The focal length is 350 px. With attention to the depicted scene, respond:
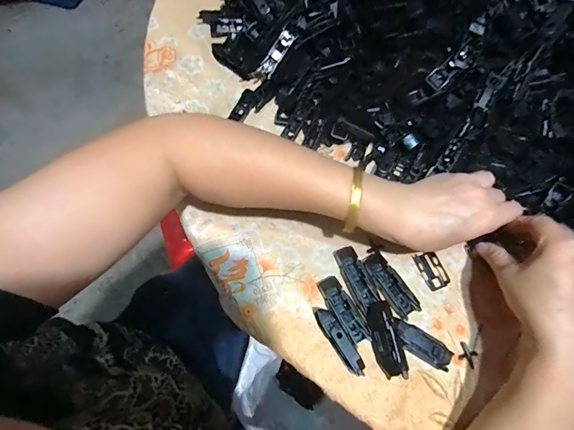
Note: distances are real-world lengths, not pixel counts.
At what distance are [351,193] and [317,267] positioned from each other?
100mm

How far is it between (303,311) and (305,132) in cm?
20.3

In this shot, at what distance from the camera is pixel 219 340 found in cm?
52.1

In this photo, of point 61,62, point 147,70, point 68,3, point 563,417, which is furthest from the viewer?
point 68,3

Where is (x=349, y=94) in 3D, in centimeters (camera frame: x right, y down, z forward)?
(7.1, -13.7, 39.7)

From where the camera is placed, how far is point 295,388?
0.95 metres

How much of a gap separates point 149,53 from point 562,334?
0.53m

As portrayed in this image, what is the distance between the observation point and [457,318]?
346mm

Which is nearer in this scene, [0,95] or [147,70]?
[147,70]

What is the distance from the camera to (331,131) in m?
0.40

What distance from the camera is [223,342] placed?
522mm

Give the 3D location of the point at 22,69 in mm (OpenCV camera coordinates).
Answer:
(-1075, -591, 1421)

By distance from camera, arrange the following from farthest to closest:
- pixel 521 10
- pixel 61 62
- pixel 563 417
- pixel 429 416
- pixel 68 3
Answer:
pixel 68 3, pixel 61 62, pixel 521 10, pixel 429 416, pixel 563 417

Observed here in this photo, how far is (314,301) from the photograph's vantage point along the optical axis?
34.6 centimetres

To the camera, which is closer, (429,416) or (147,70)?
(429,416)

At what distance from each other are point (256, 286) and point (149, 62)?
0.33 meters

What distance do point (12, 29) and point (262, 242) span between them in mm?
1669

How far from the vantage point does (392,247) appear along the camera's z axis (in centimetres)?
37.3

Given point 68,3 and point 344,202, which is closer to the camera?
point 344,202

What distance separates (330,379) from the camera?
0.32 metres

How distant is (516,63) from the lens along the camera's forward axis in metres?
0.36

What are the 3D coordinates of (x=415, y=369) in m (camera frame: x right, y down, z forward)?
(0.119, 0.143, 0.323)

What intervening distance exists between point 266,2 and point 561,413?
19.21 inches
